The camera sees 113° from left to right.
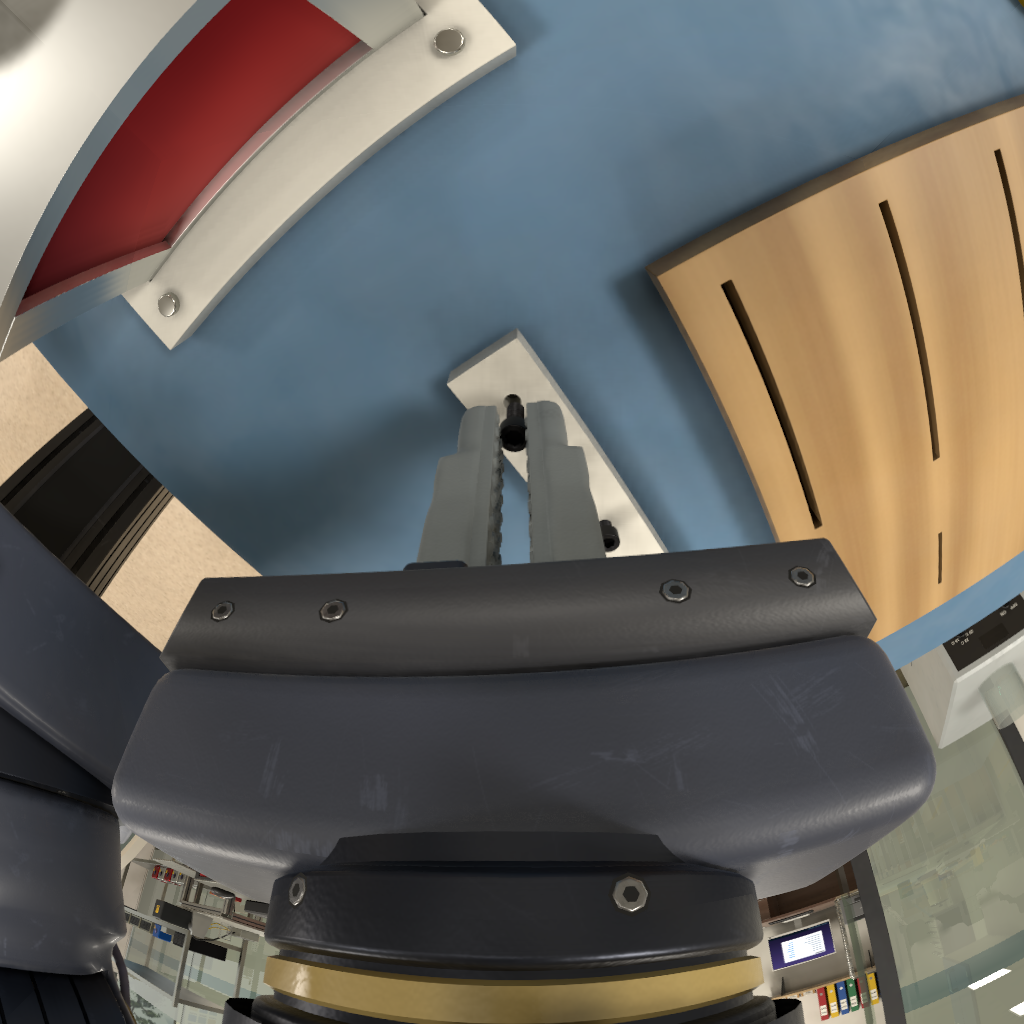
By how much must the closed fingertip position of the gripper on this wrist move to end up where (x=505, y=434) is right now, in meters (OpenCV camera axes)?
(-0.003, 0.002, -0.003)

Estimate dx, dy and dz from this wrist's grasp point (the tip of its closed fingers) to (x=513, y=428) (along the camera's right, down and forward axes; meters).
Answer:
(0.000, 0.000, -0.005)

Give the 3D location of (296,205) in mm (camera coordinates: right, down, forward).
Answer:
(-68, -97, 134)

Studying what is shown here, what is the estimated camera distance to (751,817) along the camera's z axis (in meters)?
0.04

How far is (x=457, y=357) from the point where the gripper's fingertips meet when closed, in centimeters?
4.4

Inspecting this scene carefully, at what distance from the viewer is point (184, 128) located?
83mm

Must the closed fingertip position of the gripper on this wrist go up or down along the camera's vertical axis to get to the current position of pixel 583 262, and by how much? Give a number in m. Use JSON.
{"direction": "up", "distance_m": 0.060}

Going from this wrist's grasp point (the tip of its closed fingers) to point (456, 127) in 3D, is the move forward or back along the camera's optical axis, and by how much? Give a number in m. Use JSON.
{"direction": "back", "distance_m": 0.028}

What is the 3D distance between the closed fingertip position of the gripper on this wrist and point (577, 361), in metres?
0.04

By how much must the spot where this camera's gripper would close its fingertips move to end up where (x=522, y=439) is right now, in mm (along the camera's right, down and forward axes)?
(3, 3, 0)

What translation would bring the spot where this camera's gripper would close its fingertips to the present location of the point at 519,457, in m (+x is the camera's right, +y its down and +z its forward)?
(0.002, 0.005, 0.034)

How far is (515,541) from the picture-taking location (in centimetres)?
23.7

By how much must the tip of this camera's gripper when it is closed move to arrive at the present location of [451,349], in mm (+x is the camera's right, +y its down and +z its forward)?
(-23, -34, 20)

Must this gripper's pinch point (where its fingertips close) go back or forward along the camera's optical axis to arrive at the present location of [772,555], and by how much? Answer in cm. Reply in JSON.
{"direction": "back", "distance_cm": 8.7}

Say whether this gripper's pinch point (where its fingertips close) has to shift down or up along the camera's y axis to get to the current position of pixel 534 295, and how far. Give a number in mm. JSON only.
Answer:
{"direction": "up", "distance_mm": 50}

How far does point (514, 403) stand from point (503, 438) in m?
0.02

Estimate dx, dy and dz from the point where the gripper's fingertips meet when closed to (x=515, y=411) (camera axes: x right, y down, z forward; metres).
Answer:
(0.000, -0.008, 0.006)

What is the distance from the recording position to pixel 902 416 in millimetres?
173
